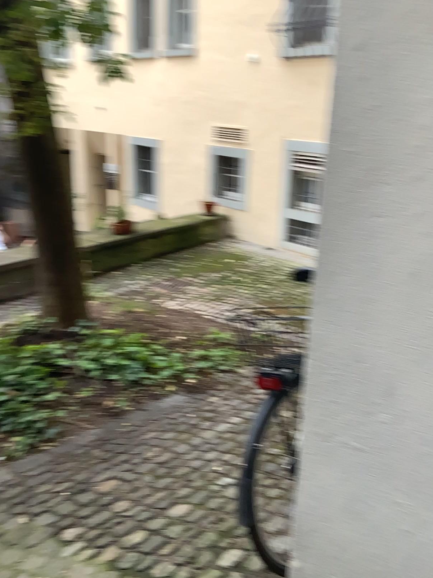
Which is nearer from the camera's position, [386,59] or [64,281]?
[386,59]

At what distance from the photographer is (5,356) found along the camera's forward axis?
3792 millimetres

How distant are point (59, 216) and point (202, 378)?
1672 mm

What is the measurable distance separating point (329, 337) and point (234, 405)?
2185 millimetres

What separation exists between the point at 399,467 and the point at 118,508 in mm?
1435

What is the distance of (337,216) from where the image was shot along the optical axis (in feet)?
4.60

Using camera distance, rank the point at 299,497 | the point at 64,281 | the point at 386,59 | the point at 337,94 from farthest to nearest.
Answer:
the point at 64,281, the point at 299,497, the point at 337,94, the point at 386,59

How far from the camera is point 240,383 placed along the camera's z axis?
3.95 meters

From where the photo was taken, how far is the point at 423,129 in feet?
4.06

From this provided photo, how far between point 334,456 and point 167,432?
1.77 metres

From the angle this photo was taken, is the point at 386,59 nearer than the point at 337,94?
Yes

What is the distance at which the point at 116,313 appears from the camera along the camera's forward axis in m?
4.87

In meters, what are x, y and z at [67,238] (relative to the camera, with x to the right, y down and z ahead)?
(-1.16, -0.40, 4.48)

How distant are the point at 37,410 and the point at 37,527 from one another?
1087mm

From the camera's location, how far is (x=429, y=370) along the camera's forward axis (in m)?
1.37

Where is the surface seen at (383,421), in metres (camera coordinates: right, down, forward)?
(0.42, 0.34, 1.46)

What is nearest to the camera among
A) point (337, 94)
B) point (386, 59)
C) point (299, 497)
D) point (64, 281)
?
point (386, 59)

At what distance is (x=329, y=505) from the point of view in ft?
5.31

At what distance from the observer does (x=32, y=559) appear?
2.18 m

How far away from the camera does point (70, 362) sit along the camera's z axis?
3.92 m

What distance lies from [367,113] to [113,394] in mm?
2777

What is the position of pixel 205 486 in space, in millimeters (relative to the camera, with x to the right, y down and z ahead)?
(-51, 896, 2632)
